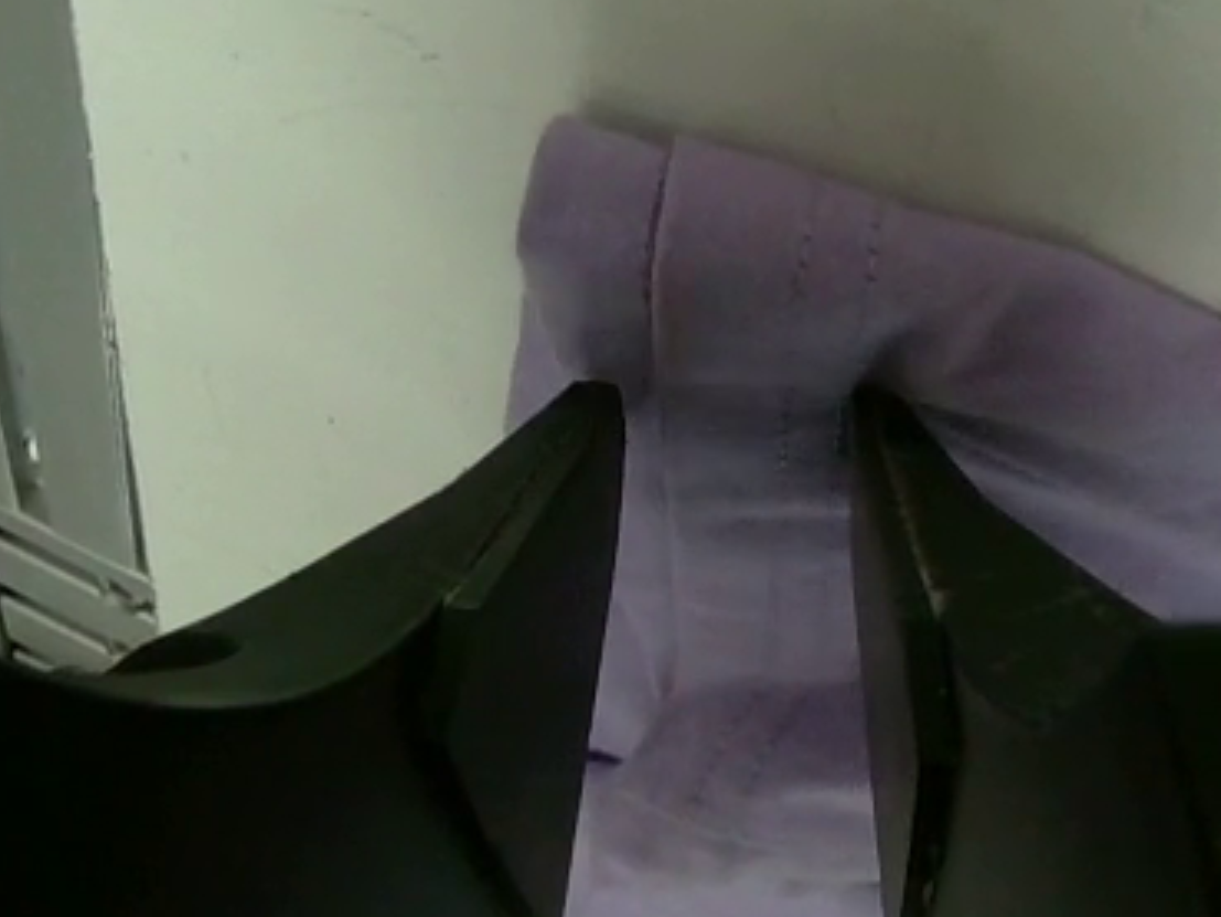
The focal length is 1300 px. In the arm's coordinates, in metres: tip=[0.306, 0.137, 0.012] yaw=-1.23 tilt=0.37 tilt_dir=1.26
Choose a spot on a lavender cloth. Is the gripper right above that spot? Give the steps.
Lavender cloth: pixel (1216, 471)
Going straight down, the gripper lands at: (729, 417)
Gap right in the picture ≈ 0.053 m
Gap up in the picture ≈ 0.006 m (measured parallel to the ground, though from here the point appears below the landing spot)
Picture right, in the arm's axes = (cos(yaw), sin(yaw)) = (cos(-1.23), sin(-1.23)) = (0.334, -0.942)
Picture up, in the arm's axes = (-sin(yaw), cos(yaw)) = (0.942, 0.334)
Move = gap right * picture right + gap up * picture up = 0.053 * (0.334, -0.942) + 0.006 * (0.942, 0.334) = (0.023, -0.048) m
New position = tip + move = (0.306, 0.137) + (0.023, -0.048) = (0.329, 0.089) m
Length of the move = sqrt(0.023^2 + (-0.048)^2) = 0.053 m
Lined up (within 0.02 m)? 0.053 >= 0.02, so no
